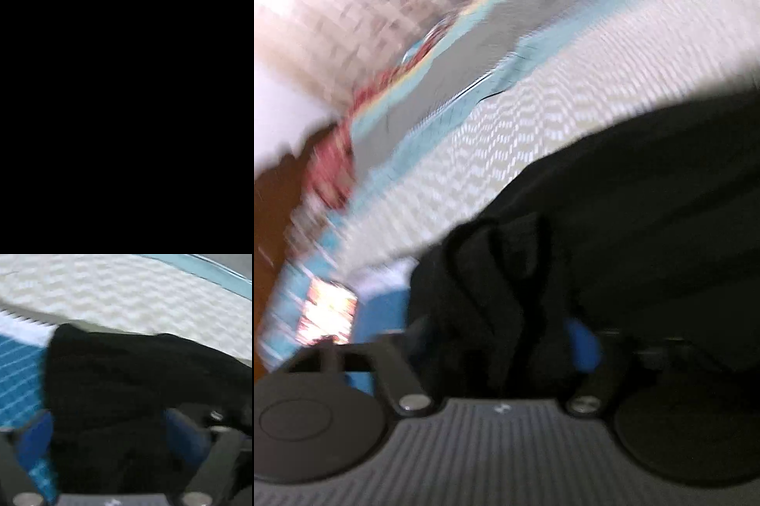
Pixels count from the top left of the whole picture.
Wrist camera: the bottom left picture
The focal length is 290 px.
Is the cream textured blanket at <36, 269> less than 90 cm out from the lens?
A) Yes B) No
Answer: A
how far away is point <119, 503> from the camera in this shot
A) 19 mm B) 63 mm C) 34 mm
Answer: B
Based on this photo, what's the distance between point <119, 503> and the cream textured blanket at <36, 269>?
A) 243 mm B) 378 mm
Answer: B
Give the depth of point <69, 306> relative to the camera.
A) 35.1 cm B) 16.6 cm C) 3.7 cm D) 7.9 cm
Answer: A
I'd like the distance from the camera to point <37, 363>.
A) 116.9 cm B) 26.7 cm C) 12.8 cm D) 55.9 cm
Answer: B
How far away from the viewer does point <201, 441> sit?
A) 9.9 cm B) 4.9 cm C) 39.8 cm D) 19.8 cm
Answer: A
